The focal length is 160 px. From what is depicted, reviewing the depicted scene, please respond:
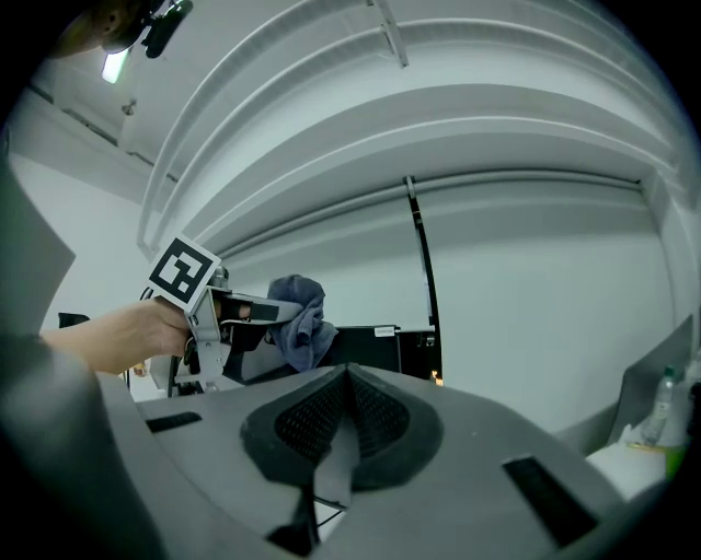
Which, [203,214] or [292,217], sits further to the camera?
[203,214]

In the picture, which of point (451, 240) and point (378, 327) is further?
point (451, 240)

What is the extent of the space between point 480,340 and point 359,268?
0.509 meters

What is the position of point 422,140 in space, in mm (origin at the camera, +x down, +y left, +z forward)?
(-484, -244, 432)

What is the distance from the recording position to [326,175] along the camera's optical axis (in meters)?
0.592

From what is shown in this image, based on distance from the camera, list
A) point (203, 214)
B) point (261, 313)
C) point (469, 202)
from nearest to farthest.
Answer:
point (261, 313) → point (469, 202) → point (203, 214)

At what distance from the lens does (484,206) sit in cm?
49.9

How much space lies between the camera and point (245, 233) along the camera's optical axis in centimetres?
95.2

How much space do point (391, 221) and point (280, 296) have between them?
1.879ft

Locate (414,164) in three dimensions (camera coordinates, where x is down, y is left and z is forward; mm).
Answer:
(-458, -248, 535)

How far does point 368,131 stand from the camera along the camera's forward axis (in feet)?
1.795

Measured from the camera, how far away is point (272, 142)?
2.004ft

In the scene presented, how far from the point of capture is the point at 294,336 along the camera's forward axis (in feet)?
0.655

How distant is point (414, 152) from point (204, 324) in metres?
0.727

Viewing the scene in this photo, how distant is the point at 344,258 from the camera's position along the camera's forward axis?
2.311 ft

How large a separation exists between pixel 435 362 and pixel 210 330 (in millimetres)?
602

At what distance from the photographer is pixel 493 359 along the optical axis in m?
0.410

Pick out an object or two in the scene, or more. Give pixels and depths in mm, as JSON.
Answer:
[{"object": "monitor", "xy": [372, 351], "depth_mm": 177}, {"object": "cloth", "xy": [298, 318], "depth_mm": 213}]
